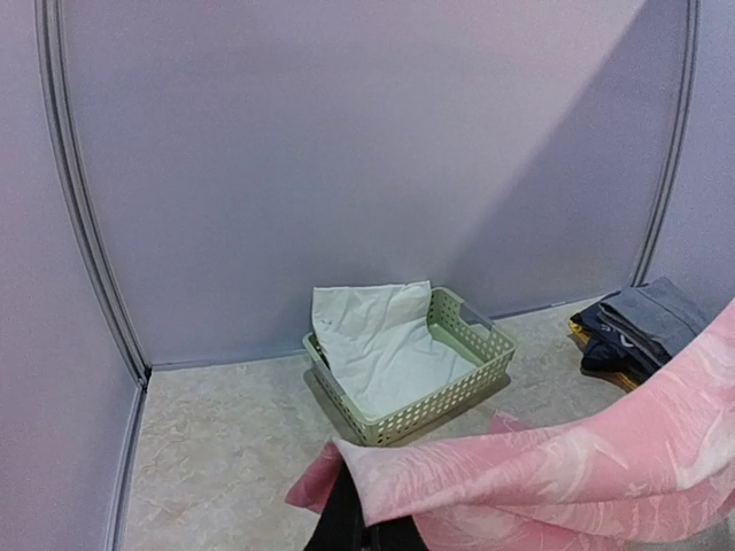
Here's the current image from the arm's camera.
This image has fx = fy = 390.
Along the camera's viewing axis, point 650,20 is 21.3 inches out.
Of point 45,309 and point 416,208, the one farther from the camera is point 416,208.
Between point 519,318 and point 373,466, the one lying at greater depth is point 519,318.
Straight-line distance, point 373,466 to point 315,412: 21.1 inches.
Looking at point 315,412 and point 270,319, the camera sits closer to point 315,412.
